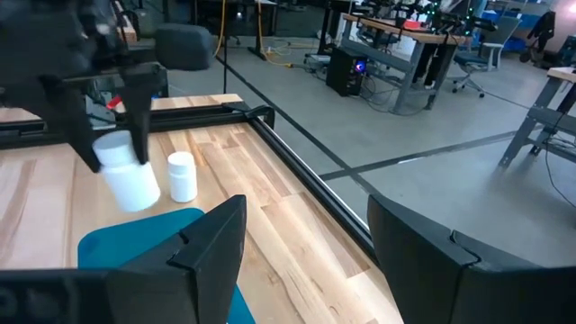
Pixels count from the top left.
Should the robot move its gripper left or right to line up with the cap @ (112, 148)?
left
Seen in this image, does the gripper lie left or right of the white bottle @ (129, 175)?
right
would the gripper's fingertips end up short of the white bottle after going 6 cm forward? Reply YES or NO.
YES
